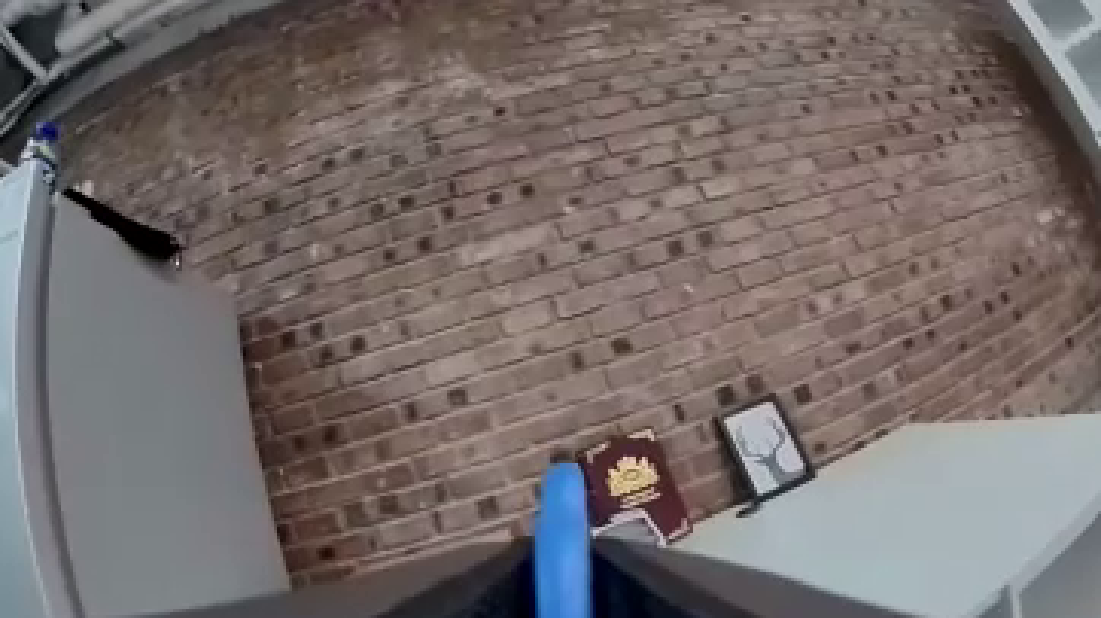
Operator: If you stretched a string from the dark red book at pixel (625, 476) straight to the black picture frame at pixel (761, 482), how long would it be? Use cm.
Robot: 29.1cm
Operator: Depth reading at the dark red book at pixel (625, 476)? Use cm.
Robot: 86.2cm
